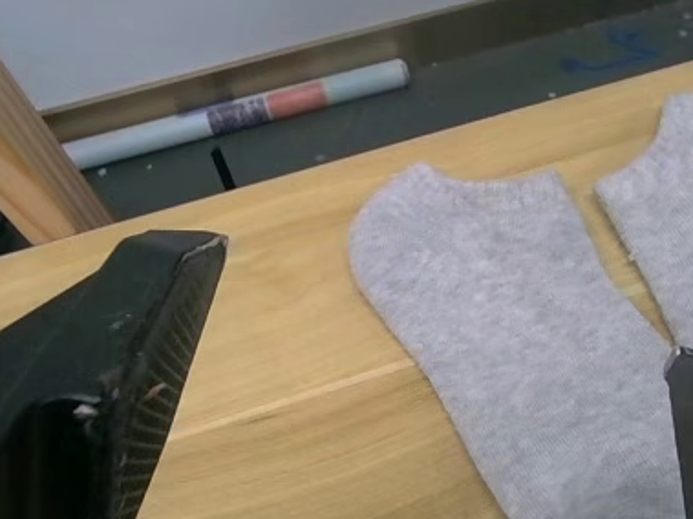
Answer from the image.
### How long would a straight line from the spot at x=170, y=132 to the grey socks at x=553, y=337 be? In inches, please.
Approximately 36.2 in.

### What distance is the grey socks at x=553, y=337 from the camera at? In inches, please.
Approximately 9.8 in.

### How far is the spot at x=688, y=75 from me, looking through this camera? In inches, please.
Approximately 11.2 in.

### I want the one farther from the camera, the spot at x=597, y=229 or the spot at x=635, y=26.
The spot at x=635, y=26.

